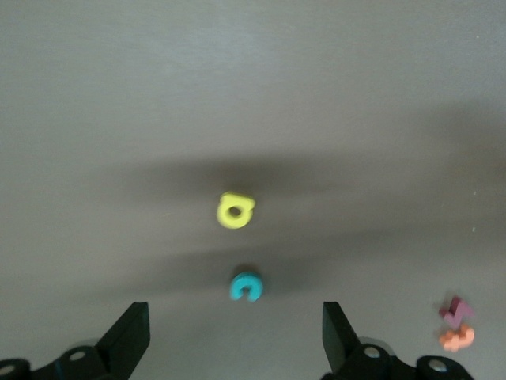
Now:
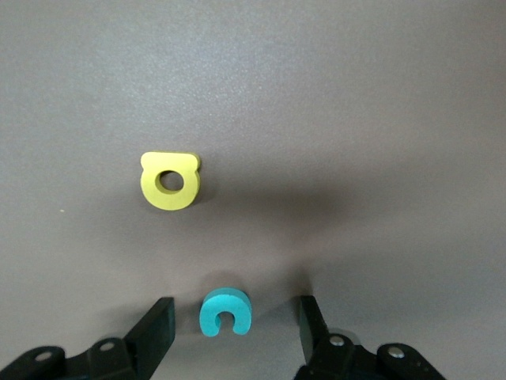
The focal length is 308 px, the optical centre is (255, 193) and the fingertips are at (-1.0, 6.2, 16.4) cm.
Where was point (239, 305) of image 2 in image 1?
[255, 285]
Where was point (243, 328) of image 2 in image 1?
[254, 298]
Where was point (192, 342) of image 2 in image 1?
[221, 302]
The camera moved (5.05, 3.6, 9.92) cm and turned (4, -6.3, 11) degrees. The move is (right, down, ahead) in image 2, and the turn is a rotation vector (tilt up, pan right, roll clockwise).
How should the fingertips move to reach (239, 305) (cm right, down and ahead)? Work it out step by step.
Same point in image 1: (255, 285)
Lens distortion: small
Without the rotation = (255, 285) rotated by (-4, 6.3, -11) degrees = (310, 305)
Parallax in x = 310 - 239 = 71 px
Pixels from centre = 310 - 255 = 55 px
Depth = (focal length × move right - pixels from centre × move ahead) / parallax = (308 × 5.05 - 55 × 9.92) / 71 = (1555.4 - 545.6) / 71 = 1009.8 / 71 = 14.2 cm
Right of the camera = (x - centre x) × depth / focal length = (239 - 255) × 14.2 / 308 = -0.7 cm
Down from the camera = (y - centre y) × depth / focal length = (305 - 193) × 14.2 / 308 = 5.2 cm
From the fingertips = (right, down, depth) - fingertips = (-0.7, 5.2, 14.2) - (-1.0, 6.2, 16.4) = (0.3, -1.0, -2.2) cm
Would closing now pinch that exact spot? maybe
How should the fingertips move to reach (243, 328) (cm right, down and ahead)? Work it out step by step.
Same point in image 1: (254, 298)
Lens distortion: small
Without the rotation = (254, 298) rotated by (-4, 6.3, -11) degrees = (311, 319)
Parallax in x = 311 - 243 = 68 px
Pixels from centre = 311 - 255 = 56 px
Depth = (focal length × move right - pixels from centre × move ahead) / parallax = (308 × 5.05 - 56 × 9.92) / 68 = (1555.4 - 555.52) / 68 = 999.88 / 68 = 14.7 cm
Right of the camera = (x - centre x) × depth / focal length = (243 - 255) × 14.7 / 308 = -0.6 cm
Down from the camera = (y - centre y) × depth / focal length = (328 - 193) × 14.7 / 308 = 6.4 cm
From the fingertips = (right, down, depth) - fingertips = (-0.6, 6.4, 14.7) - (-1.0, 6.2, 16.4) = (0.4, 0.2, -1.7) cm
Would closing now pinch that exact spot? yes
